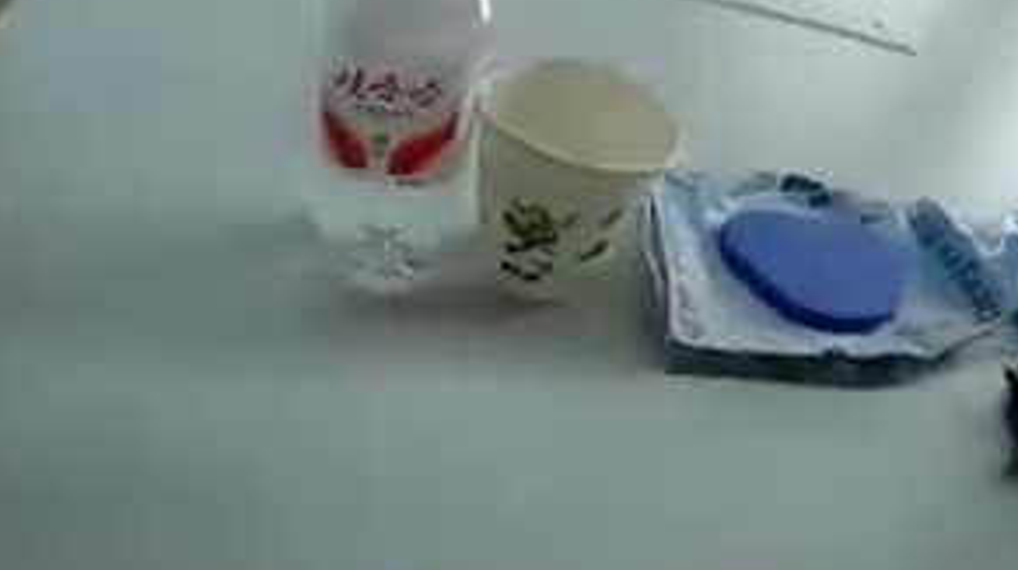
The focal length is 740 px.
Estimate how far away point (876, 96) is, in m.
0.523
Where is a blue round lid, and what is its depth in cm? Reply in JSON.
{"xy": [820, 267], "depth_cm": 34.5}
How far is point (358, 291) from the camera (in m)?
0.280
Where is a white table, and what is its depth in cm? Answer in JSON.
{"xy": [134, 386], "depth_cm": 22.5}
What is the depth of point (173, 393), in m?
0.228
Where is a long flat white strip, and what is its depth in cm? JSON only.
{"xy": [760, 1], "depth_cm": 57.9}
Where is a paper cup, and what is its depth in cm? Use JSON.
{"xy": [575, 173], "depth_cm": 24.4}
